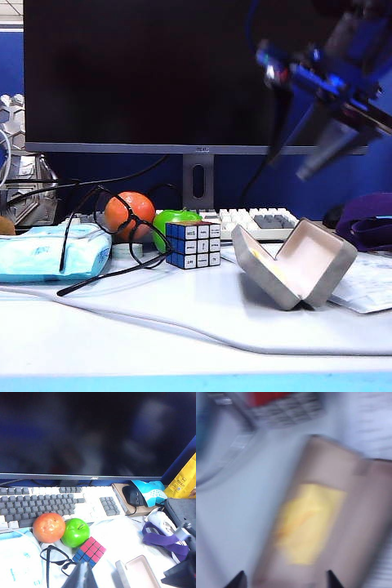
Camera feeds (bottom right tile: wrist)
Forward gap along the tool axis between gripper tips and the case at (338, 519)? I need it in centimeters.
Answer:
10.6
What distance separates the yellow cloth at (307, 523) from the camera? I need it in centimeters.
Answer:
21.3
The case at (338, 519) — left of the gripper or not?
Answer:
no
Measure the sideways offset of the yellow cloth at (307, 523) from the jaws. I need it in centimeters. Use signs: + is right.
Answer:
0.9
